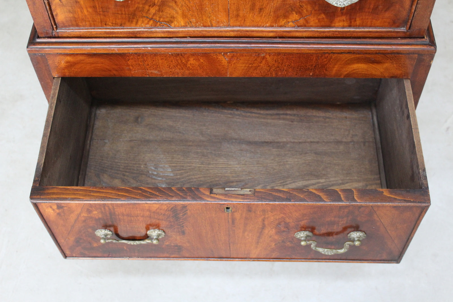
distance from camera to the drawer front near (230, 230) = 1.45 m.
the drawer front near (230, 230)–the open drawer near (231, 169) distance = 0.21 m.
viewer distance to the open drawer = 1.64 m.
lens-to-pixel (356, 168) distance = 1.64 m.
